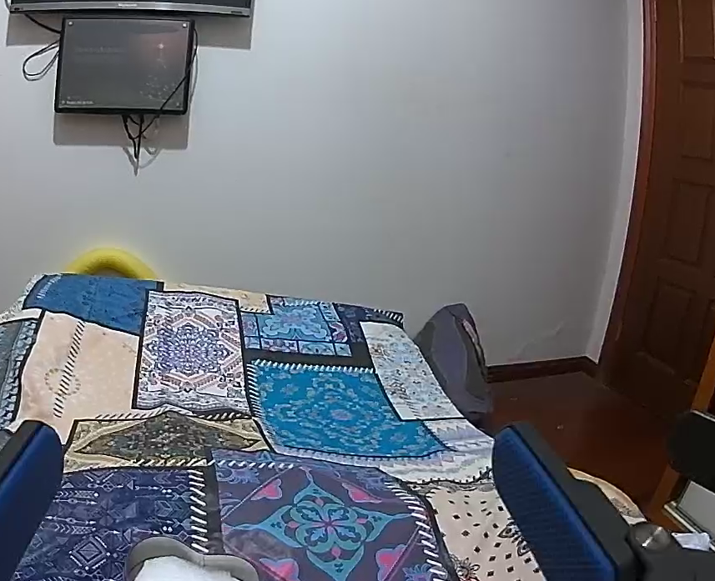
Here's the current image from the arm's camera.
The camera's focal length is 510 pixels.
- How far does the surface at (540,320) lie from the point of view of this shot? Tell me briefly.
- Close to 2.15 metres.
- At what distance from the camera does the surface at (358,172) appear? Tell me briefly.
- Roughly 1.66 metres from the viewpoint.
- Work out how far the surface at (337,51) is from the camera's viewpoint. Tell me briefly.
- Roughly 1.52 metres.
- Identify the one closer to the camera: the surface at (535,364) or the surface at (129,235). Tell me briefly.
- The surface at (129,235), I think.
